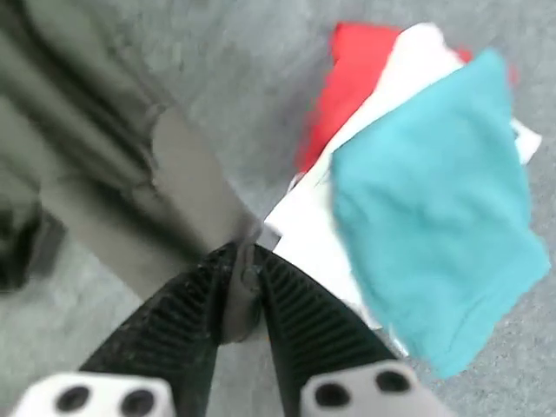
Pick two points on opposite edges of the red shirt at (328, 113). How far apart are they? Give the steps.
Physical size ≈ 9.0 cm
Opposite edges: (301, 171), (371, 24)
Size in pixels = √((371 - 301)² + (171 - 24)²) = 163 px
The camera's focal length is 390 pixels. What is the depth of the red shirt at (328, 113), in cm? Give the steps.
Distance = focal length · physical size / size in pixels = 390 · 9.0 / 163 = 21.5 cm
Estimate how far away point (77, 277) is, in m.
0.240
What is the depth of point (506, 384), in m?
0.351
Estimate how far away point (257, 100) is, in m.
0.239
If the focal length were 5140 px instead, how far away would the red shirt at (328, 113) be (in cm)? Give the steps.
Distance = focal length · physical size / size in pixels = 5140 · 9.0 / 163 = 283.8 cm
